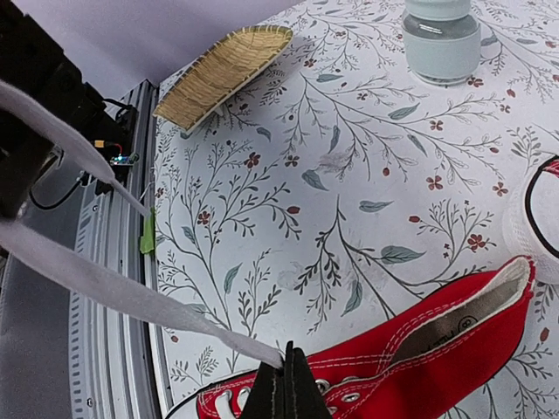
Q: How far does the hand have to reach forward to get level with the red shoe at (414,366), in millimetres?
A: Roughly 15mm
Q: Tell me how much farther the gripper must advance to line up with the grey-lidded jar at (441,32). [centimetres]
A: Roughly 18.7cm
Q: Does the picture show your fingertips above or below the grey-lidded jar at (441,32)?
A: Below
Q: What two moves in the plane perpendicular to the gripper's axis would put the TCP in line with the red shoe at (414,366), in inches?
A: Right: 2.5in, then down: 1.4in
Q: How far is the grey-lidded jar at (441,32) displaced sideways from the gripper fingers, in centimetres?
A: Right: 14.1cm
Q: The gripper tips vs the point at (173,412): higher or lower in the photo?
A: Higher
